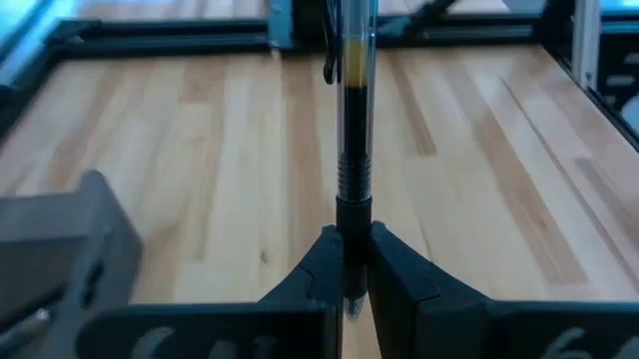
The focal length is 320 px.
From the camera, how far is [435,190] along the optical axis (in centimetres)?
32.8

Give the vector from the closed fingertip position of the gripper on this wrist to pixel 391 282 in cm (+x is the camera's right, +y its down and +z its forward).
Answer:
(0.5, 0.3, -3.9)

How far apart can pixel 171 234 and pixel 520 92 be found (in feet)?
1.50

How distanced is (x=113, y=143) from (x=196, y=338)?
0.40 m

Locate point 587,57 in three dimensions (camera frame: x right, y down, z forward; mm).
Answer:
(356, -169, 430)

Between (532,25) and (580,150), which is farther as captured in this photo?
(532,25)

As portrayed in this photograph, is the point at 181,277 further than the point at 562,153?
No

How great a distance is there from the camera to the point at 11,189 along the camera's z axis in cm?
32.3

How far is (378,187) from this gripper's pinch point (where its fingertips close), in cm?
22.5

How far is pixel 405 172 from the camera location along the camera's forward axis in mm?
343

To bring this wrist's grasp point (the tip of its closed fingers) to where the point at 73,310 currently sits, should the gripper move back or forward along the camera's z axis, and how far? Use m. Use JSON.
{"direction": "forward", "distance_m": 0.074}

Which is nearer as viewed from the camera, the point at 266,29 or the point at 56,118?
the point at 56,118

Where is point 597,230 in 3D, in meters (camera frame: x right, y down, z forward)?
(0.259, 0.046, 0.302)

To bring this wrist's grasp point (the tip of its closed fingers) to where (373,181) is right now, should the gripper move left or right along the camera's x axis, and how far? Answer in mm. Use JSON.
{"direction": "right", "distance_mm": 43}

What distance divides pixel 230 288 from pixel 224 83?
283mm

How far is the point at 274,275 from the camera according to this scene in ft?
0.89

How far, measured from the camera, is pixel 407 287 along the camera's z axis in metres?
0.06

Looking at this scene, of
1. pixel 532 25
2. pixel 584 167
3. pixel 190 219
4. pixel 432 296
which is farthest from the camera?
pixel 532 25

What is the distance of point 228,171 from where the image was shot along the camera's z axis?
0.34 meters

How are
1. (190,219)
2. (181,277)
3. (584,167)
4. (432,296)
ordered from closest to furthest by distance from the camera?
(432,296), (181,277), (190,219), (584,167)

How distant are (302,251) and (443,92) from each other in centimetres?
28.9

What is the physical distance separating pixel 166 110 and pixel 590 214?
0.48 metres

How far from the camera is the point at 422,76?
1.464ft

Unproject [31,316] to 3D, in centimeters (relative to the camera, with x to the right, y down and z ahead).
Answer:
(-22.2, 10.2, 24.5)

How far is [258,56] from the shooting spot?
1.547 ft

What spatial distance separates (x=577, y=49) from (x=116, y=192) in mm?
601

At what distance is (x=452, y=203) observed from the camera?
318 millimetres
